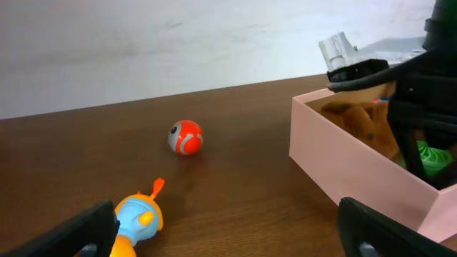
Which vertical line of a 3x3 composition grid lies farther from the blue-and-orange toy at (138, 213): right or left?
Right

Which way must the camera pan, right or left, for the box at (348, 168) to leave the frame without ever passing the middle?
Left

